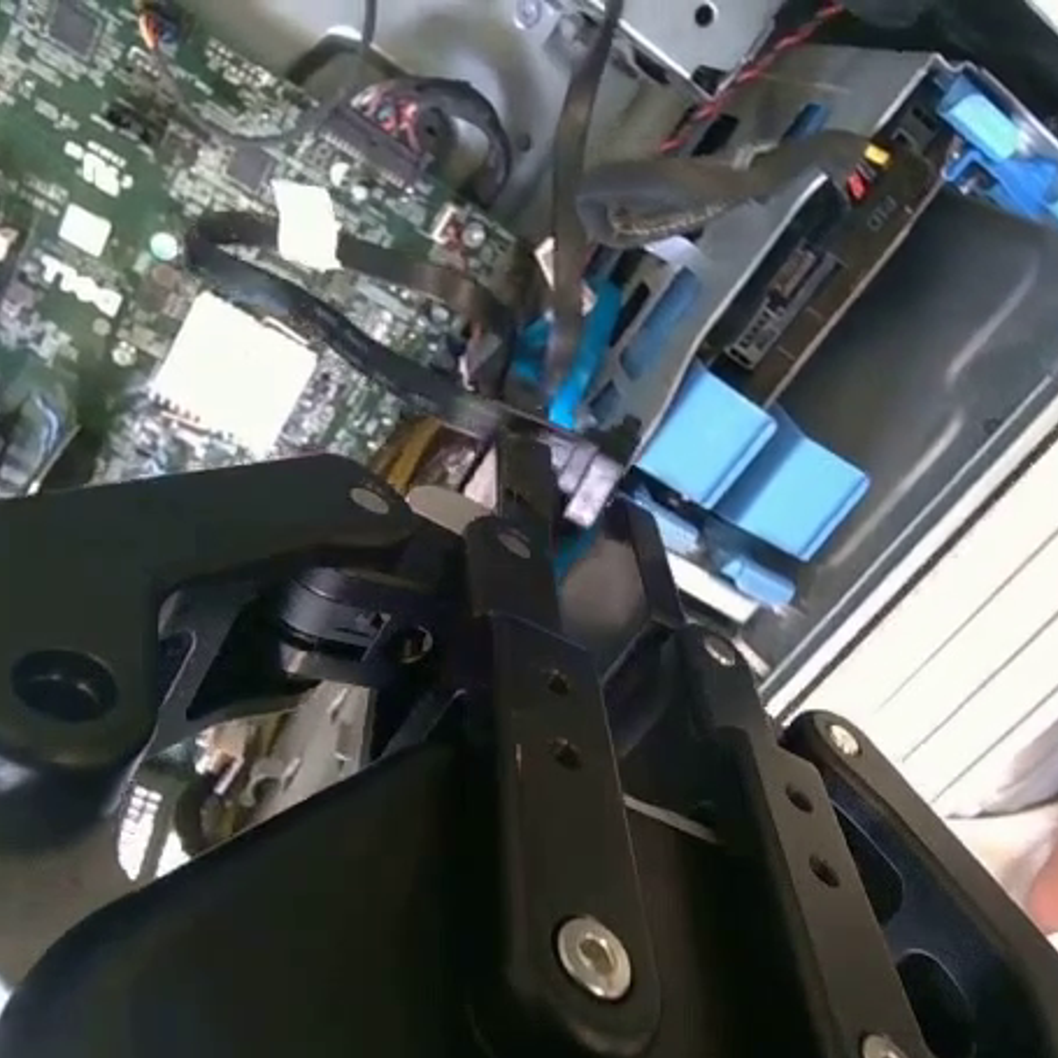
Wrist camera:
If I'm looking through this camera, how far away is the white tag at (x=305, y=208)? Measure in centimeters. around 29.8 cm
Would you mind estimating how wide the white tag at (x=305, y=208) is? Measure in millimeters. around 19 mm
